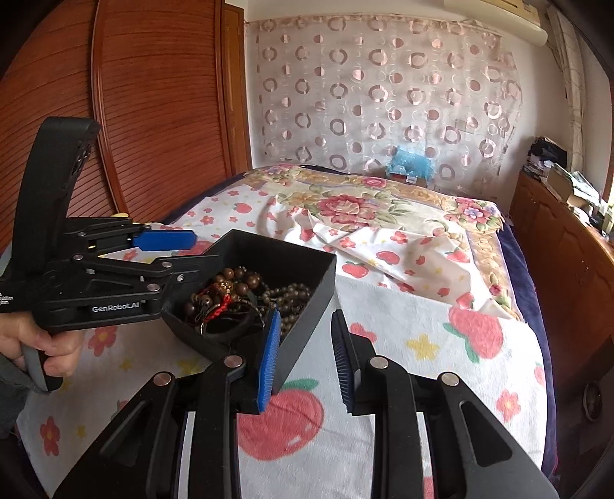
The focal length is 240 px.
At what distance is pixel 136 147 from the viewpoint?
0.684 metres

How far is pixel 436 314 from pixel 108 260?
288 millimetres

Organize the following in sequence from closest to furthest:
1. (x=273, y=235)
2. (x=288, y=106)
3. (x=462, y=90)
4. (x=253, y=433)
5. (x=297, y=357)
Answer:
1. (x=253, y=433)
2. (x=297, y=357)
3. (x=273, y=235)
4. (x=462, y=90)
5. (x=288, y=106)

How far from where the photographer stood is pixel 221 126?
3.546ft

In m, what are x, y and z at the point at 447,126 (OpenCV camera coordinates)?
(1.085, -1.012, 1.364)

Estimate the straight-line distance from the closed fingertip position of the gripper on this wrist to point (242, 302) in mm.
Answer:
97

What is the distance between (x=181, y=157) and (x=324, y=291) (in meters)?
1.063

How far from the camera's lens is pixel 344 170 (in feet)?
6.399

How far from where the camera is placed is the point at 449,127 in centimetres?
135.6

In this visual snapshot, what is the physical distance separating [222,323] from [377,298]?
16.2 centimetres

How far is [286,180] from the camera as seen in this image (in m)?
1.231

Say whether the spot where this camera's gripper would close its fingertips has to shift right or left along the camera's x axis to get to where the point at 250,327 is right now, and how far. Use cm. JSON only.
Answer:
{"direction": "left", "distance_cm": 5.1}

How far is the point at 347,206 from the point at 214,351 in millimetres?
957

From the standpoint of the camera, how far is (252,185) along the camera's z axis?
112.4 centimetres

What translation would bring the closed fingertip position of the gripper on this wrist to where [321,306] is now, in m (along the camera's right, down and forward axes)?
(0.013, 0.007, 0.083)

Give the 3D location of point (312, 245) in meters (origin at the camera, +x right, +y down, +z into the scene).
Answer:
(0.022, -0.043, 0.779)

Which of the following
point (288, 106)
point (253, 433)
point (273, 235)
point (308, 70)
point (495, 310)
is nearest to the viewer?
point (253, 433)

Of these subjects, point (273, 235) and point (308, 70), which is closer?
point (273, 235)

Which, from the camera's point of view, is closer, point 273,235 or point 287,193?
point 273,235

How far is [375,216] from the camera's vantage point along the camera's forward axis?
949 mm

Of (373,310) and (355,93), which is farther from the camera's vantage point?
(355,93)

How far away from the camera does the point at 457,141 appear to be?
1381mm

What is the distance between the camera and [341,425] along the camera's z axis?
146 mm

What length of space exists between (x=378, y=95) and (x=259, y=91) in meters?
1.061

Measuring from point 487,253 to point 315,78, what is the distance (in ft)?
5.845

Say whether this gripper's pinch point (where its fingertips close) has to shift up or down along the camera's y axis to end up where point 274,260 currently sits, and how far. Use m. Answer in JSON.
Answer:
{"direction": "up", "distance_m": 0.035}

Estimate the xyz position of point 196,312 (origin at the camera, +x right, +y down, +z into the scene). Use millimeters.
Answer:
(-98, 48, 193)
